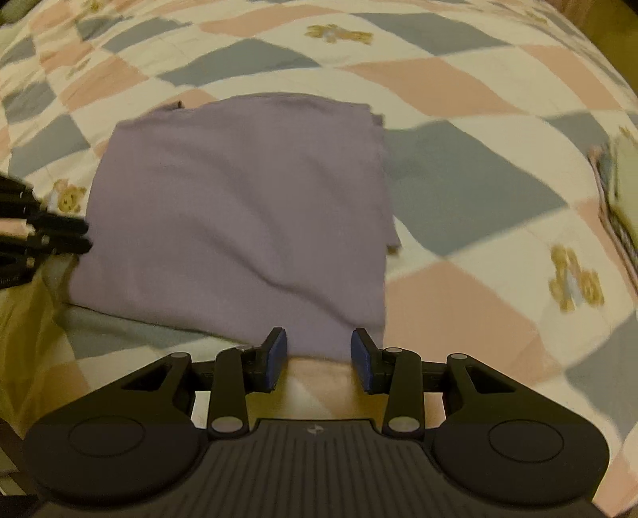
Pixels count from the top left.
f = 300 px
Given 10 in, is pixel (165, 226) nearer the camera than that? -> Yep
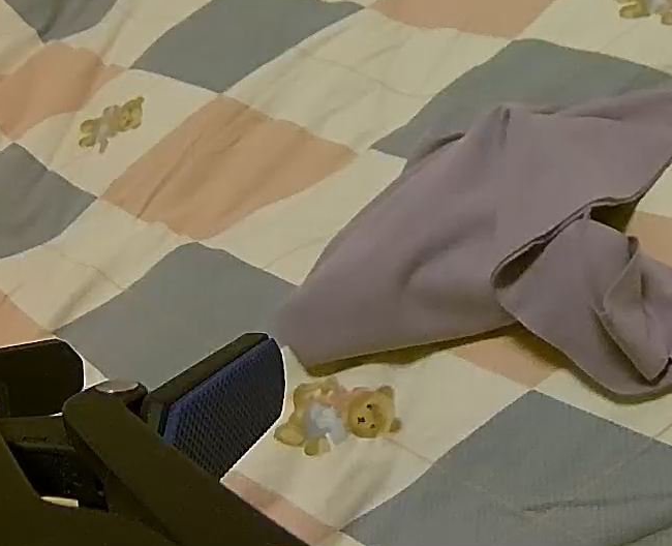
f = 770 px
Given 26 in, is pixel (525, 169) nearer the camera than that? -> Yep
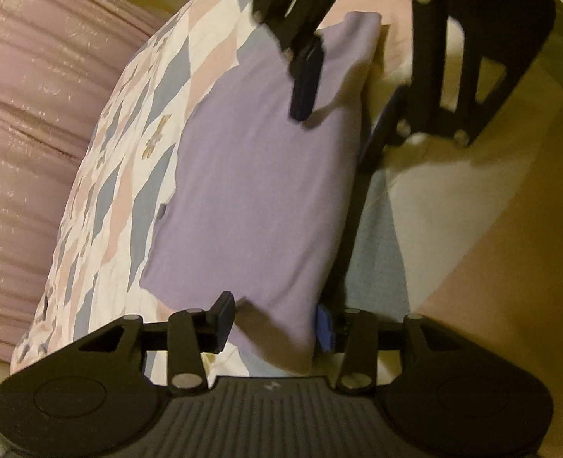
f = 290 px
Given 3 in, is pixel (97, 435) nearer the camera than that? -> Yep
